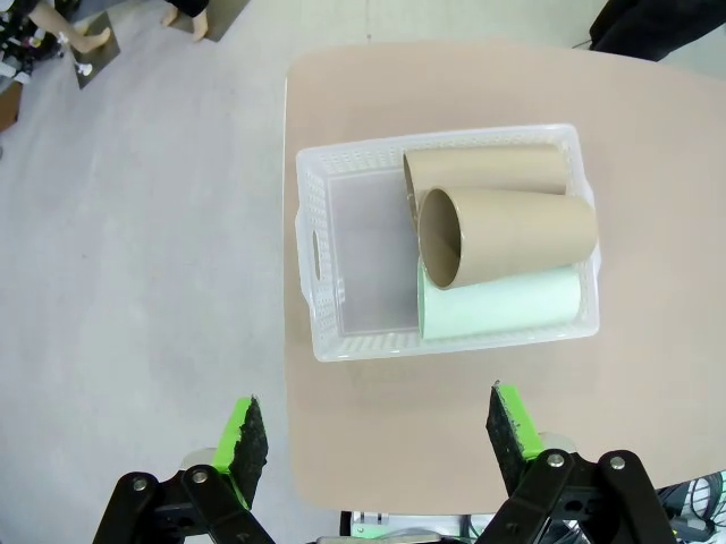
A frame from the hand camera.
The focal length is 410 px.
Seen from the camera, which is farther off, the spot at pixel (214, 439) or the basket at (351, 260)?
the spot at pixel (214, 439)

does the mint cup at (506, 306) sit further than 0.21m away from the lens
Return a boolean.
true

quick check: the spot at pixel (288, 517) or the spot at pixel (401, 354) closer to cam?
the spot at pixel (401, 354)

